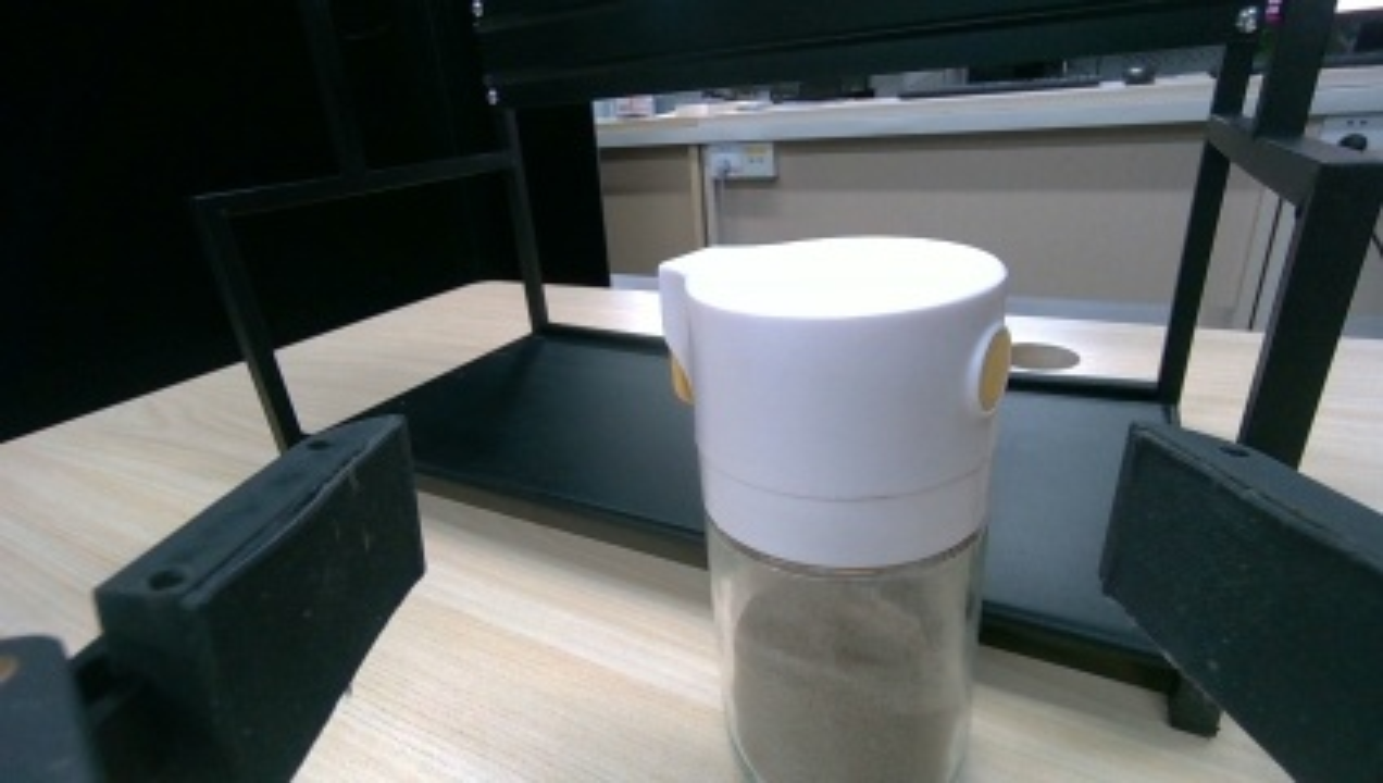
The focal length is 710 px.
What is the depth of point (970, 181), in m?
1.624
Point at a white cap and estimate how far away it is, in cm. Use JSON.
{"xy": [836, 337], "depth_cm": 11.4}
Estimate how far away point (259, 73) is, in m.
1.277
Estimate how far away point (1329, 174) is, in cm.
13.2
